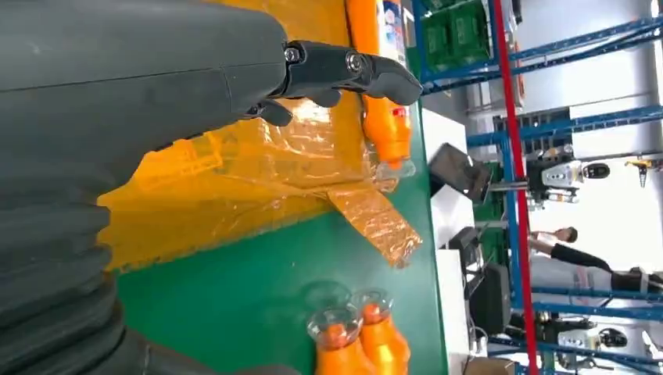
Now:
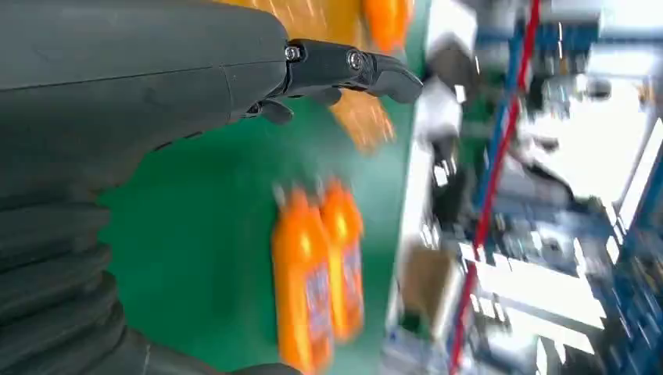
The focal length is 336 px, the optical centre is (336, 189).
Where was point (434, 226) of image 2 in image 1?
[480, 339]
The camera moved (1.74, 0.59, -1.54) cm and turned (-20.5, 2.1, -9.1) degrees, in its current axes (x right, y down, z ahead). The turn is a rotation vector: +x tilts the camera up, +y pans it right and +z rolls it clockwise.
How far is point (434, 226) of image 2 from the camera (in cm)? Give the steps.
In image 1: (480, 339)
Lens distortion: small
Without the rotation = (480, 339) rotated by (20.5, -2.1, 9.1) degrees = (439, 226)
Disparity in x = 439 - 434 = 5 px, too small to triangulate
Depth by eye ≈ 118.2 cm
